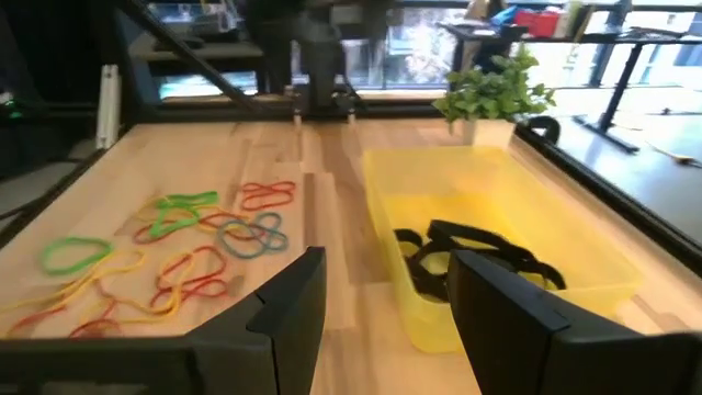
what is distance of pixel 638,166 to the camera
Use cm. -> Roughly 241.6 cm from the viewpoint.
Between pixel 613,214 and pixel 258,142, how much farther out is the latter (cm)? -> Approximately 15.7 cm.
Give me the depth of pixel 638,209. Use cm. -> Roughly 44.0 cm.
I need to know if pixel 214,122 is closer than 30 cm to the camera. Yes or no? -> No.
